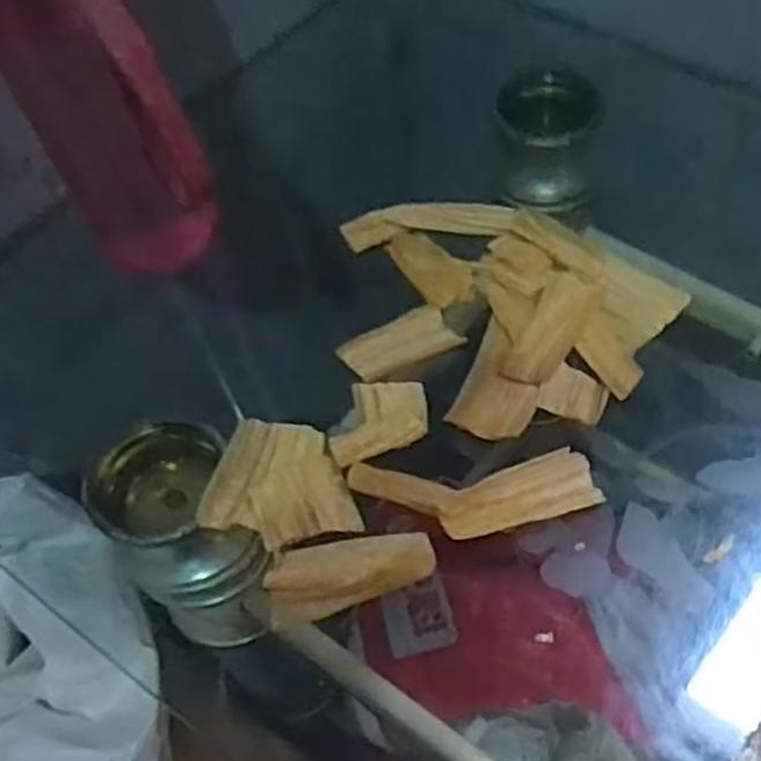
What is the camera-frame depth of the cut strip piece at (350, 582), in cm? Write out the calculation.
Opposite edges: (269, 593), (436, 556)
Physical size parallel to the image plane ≈ 7.6 cm
Apparent size = √((436 − 269)² + (593 − 556)²) = 171 px
Focal length ≈ 840 px
Depth = focal length × physical size ÷ apparent size = 840 × 7.6 ÷ 171 = 37.3 cm
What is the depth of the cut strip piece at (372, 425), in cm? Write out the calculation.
Opposite edges: (328, 431), (428, 431)
Physical size parallel to the image plane ≈ 4.8 cm
Apparent size = 428 − 328 = 100 px
Depth = focal length × physical size ÷ apparent size = 840 × 4.8 ÷ 100 = 40.3 cm
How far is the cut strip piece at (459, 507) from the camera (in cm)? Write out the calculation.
Opposite edges: (349, 486), (590, 467)
Physical size parallel to the image plane ≈ 11.1 cm
Apparent size = √((590 − 349)² + (486 − 467)²) = 242 px
Depth = focal length × physical size ÷ apparent size = 840 × 11.1 ÷ 242 = 38.5 cm
